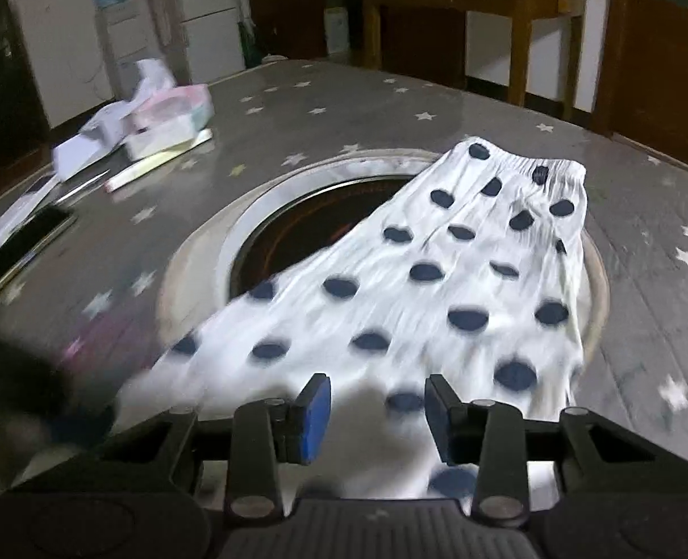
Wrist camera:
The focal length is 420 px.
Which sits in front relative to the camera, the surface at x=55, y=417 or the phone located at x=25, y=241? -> surface at x=55, y=417
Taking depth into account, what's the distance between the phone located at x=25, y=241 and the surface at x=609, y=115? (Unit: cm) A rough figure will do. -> 226
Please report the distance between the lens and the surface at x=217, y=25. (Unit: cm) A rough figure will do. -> 275
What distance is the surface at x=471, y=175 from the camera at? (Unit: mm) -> 341
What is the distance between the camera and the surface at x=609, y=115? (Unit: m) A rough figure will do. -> 1.69
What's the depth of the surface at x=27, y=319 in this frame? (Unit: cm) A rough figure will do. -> 28
